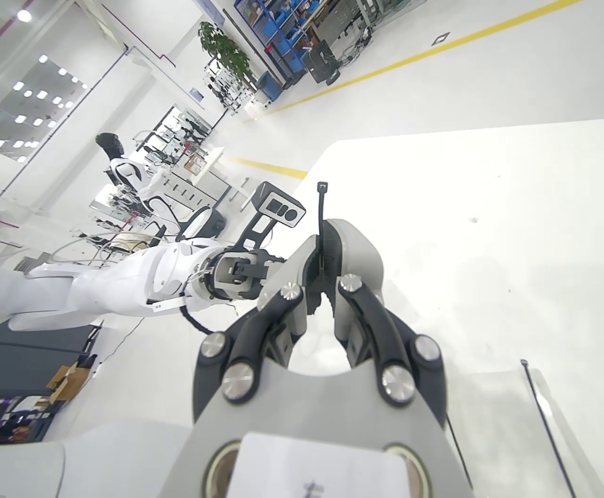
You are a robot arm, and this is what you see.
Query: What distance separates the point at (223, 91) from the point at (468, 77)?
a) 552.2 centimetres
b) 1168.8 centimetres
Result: a
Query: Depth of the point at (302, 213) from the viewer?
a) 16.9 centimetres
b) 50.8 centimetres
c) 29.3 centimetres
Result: c
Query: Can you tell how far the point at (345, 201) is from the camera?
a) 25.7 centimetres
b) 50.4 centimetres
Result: b
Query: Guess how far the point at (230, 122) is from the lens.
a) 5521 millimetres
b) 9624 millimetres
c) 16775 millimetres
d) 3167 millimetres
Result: a
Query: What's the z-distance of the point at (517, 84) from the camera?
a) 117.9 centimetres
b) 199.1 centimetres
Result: a
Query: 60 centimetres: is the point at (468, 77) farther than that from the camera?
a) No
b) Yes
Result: b
